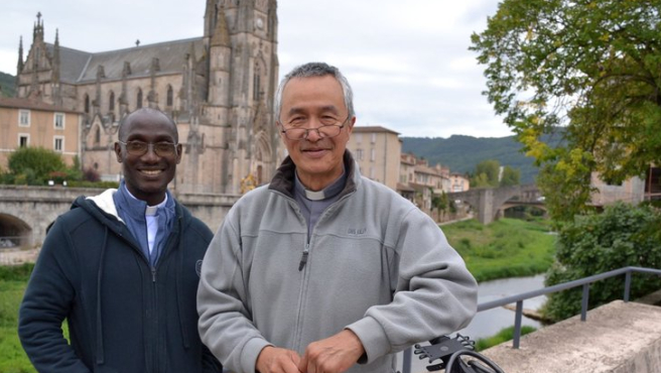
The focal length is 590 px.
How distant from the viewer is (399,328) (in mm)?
1640

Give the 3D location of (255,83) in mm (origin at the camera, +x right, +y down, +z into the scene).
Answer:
(-6688, -9174, 52224)

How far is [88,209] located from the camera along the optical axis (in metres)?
2.03

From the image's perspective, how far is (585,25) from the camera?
813 centimetres

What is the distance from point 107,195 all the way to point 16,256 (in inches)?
1107

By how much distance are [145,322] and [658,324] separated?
610 centimetres

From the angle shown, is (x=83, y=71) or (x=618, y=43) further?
(x=83, y=71)

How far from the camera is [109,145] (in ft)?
170

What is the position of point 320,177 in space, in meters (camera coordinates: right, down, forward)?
(-0.03, -0.03, 1.99)

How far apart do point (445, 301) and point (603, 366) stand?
148 inches

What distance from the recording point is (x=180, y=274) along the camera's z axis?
210 cm

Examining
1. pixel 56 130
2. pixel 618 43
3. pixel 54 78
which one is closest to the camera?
pixel 618 43

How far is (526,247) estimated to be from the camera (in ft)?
135

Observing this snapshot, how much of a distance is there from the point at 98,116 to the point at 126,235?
184 ft

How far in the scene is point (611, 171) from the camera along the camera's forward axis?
1000 cm

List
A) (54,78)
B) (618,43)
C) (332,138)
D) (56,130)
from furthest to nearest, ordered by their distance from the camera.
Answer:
(54,78), (56,130), (618,43), (332,138)

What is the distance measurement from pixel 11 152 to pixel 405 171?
48.6 meters

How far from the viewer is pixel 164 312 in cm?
204

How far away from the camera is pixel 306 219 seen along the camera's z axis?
196cm

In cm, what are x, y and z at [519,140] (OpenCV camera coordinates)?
(289, -70, 908)

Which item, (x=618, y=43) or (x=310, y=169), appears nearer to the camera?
(x=310, y=169)

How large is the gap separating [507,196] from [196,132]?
105 ft

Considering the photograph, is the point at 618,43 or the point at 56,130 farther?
the point at 56,130
